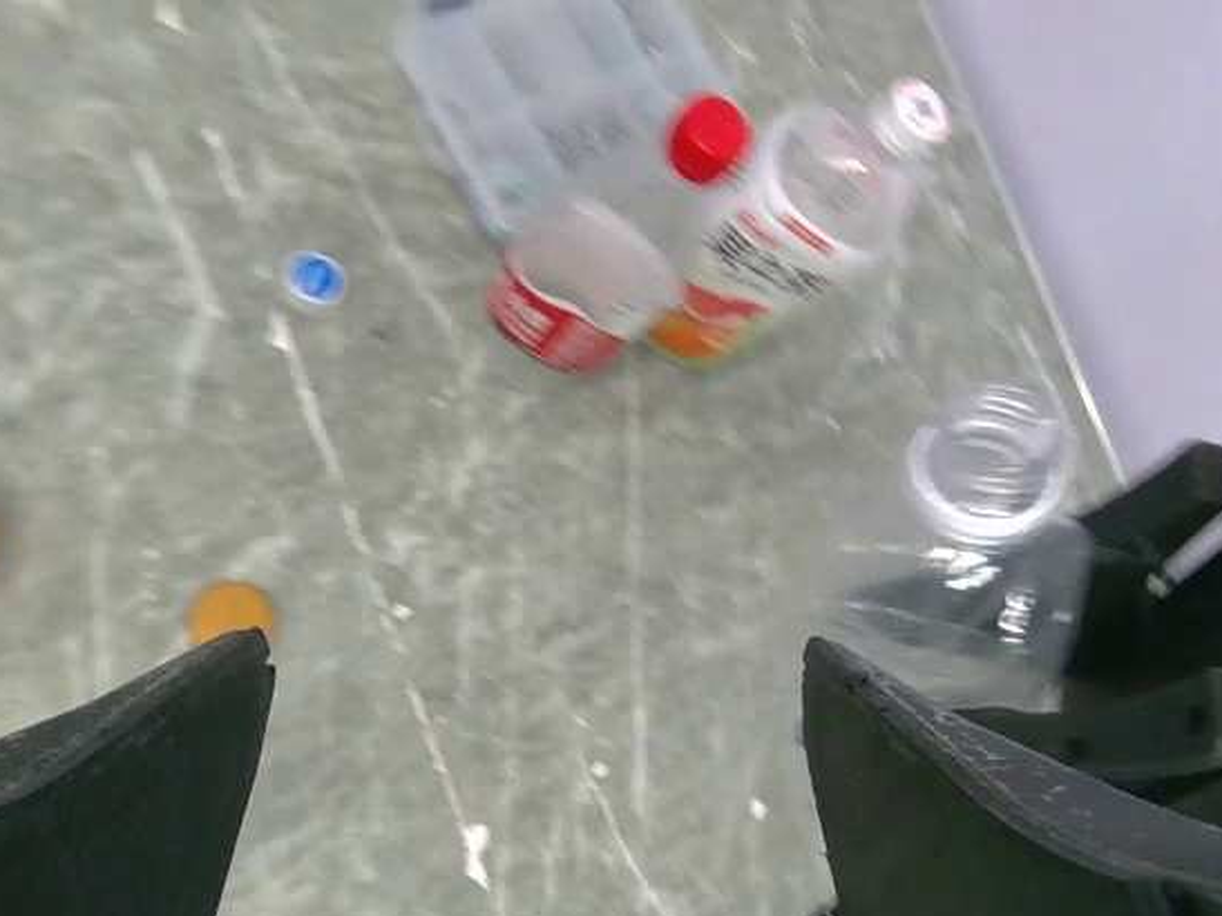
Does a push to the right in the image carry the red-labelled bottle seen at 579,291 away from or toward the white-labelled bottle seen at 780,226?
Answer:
toward
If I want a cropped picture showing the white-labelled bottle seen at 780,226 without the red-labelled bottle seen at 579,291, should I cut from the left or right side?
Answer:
left
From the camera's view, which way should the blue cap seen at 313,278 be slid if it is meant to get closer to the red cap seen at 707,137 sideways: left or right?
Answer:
right
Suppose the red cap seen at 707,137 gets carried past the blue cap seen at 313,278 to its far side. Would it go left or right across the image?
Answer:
left
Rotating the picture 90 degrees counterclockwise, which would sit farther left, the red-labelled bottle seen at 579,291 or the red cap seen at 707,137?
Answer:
the red cap
